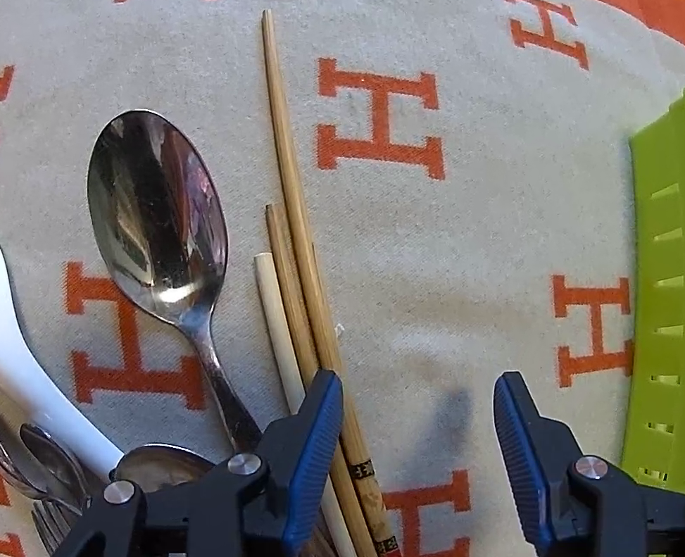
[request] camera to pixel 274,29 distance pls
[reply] 5.7 inches
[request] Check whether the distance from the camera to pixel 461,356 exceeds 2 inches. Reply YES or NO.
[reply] YES
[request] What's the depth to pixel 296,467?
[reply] 3.2 inches
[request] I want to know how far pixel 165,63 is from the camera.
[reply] 5.3 inches
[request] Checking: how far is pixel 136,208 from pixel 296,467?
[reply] 3.2 inches
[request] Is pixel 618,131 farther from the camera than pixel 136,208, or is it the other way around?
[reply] pixel 618,131
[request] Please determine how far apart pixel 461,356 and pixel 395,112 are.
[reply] 3.6 inches
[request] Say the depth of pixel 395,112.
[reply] 5.9 inches
